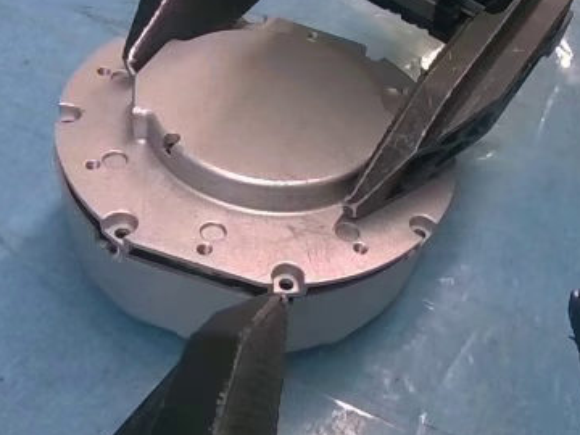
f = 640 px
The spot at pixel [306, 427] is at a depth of 146 mm.
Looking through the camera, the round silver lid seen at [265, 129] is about 144 mm away.
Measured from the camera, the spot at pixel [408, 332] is 166 mm away.
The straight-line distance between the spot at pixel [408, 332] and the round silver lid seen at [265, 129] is 66 mm.
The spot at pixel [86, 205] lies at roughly 133 mm from the camera.
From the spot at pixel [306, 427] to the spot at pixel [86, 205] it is 70 mm.
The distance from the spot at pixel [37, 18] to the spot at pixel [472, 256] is 169 mm.
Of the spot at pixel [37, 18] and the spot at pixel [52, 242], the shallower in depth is the spot at pixel [52, 242].
